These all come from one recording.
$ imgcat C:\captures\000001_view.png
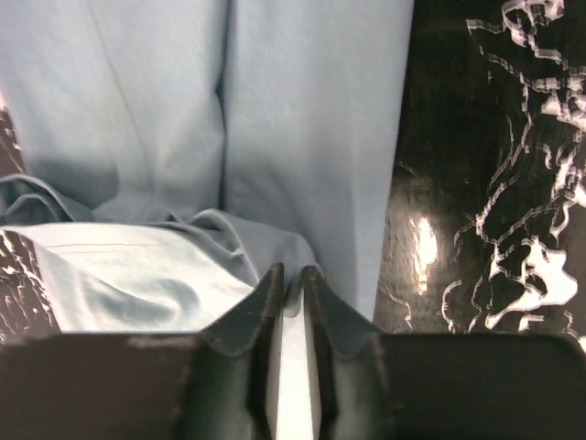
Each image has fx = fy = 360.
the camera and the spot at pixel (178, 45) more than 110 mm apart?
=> Yes.
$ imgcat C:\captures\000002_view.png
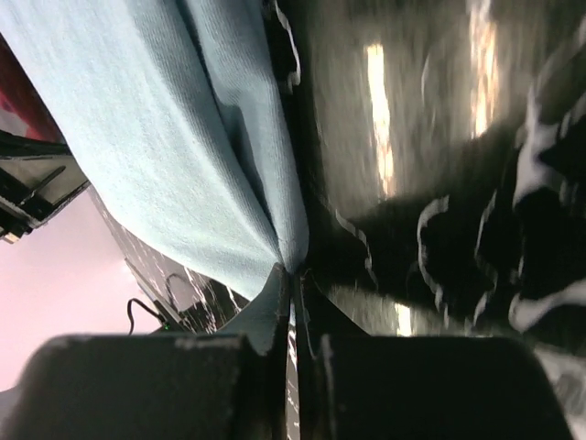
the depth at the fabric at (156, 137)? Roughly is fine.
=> ~147 mm.
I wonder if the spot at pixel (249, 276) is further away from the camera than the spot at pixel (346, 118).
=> Yes.
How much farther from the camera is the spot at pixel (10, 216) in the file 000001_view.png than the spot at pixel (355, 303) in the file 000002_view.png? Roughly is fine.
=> 104 mm.
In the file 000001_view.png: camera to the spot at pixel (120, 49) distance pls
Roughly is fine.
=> ~194 mm.
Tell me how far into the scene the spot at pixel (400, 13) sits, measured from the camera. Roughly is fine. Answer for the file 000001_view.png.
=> ~154 mm.
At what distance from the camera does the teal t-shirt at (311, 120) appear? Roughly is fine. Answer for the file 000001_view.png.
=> ~180 mm.
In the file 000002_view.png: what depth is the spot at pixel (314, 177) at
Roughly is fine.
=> ~113 mm.
